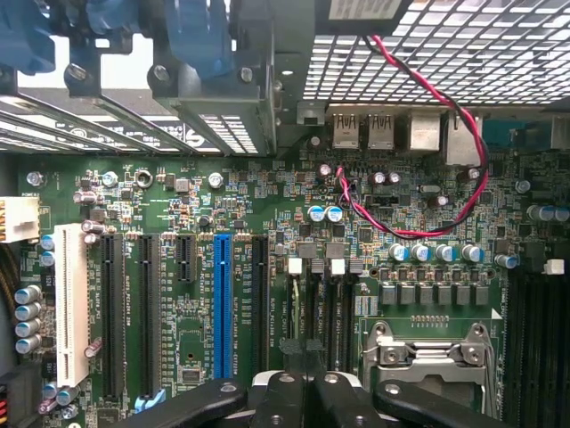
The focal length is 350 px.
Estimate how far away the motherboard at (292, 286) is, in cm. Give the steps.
Physical size ~ 26.3 cm
Edge pixels: (41, 292), (508, 281)
Size in pixels = sqrt((508 - 41)**2 + (292 - 281)**2) = 467 px
Depth = focal length * physical size / size in pixels = 350 * 26.3 / 467 = 19.7 cm
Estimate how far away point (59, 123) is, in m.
0.13
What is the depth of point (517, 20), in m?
0.08
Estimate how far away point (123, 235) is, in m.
0.20
